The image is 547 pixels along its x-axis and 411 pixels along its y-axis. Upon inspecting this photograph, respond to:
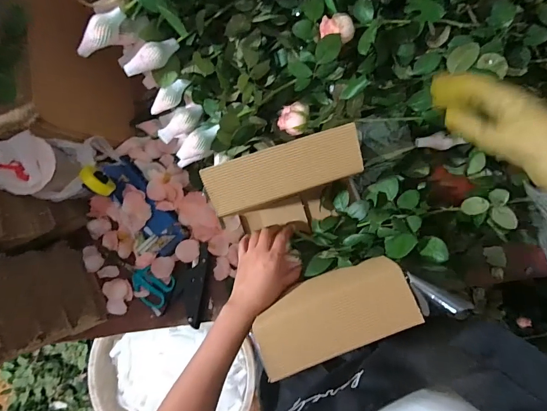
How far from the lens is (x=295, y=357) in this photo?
0.465 metres

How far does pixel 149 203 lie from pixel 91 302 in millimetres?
230

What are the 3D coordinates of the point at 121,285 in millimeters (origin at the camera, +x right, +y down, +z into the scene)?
(-304, 159, 682)

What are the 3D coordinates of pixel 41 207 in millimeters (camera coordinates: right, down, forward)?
(-398, 3, 581)

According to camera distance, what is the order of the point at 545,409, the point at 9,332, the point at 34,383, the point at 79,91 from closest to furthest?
1. the point at 545,409
2. the point at 9,332
3. the point at 79,91
4. the point at 34,383

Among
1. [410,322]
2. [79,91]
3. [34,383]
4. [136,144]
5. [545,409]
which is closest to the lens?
[545,409]

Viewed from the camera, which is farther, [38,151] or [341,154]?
[38,151]

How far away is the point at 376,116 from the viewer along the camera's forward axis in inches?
21.90

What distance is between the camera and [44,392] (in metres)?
1.609

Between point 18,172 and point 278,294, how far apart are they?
43.9 cm

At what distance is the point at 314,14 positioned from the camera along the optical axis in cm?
50.6

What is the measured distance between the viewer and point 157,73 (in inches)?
20.30

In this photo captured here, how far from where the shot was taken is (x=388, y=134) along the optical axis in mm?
554

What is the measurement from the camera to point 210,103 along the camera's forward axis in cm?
55.0

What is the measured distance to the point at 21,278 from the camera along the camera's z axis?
1.856ft

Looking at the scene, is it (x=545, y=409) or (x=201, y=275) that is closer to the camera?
(x=545, y=409)

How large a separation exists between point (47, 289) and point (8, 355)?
0.447 ft

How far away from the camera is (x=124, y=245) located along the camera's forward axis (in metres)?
0.683

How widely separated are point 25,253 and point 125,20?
1.374 ft

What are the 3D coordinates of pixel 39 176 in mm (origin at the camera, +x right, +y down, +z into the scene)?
(-358, -45, 515)

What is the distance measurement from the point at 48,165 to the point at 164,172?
7.40 inches

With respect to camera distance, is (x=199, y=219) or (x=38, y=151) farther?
(x=199, y=219)

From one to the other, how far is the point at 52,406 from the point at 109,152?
1.597 meters
